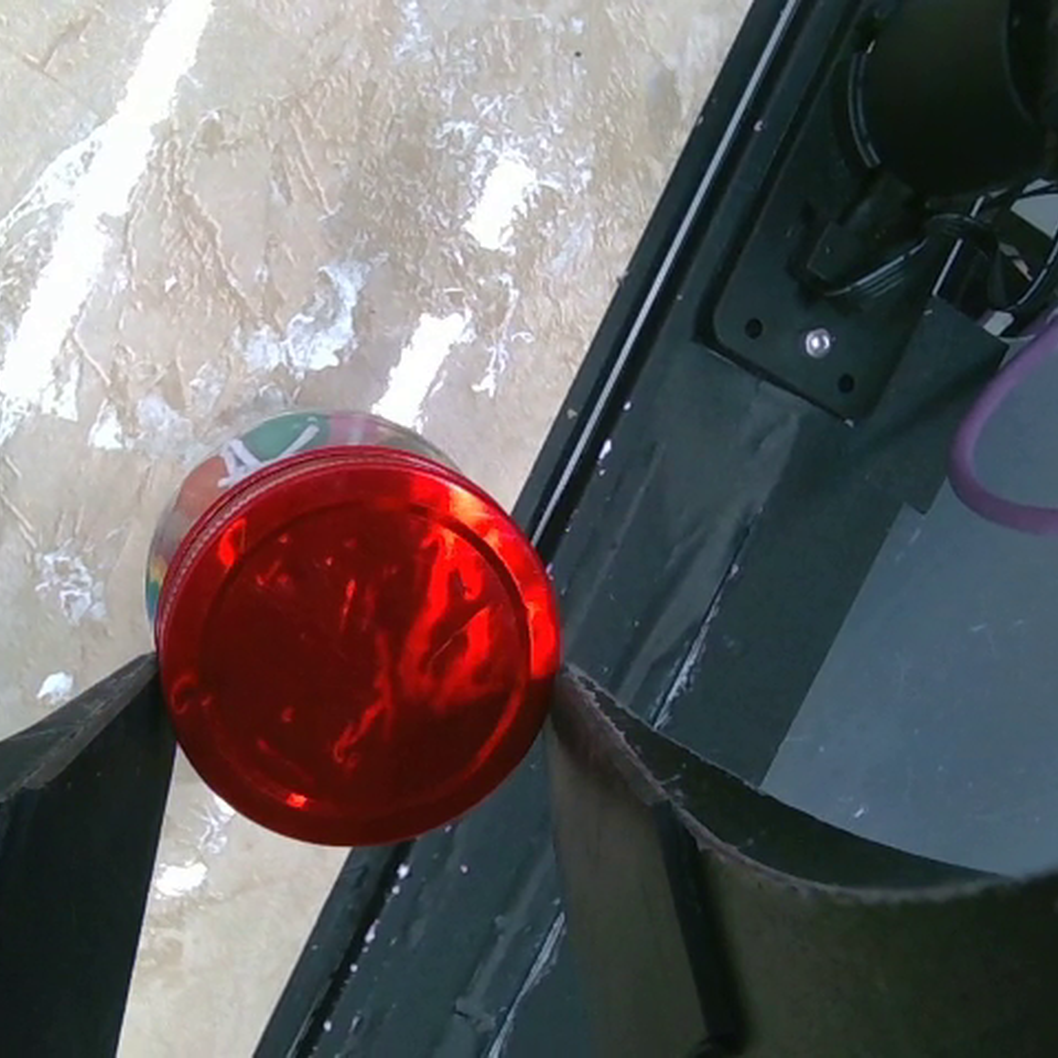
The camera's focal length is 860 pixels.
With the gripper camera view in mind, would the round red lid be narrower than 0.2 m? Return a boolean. True
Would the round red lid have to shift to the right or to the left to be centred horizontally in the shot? right
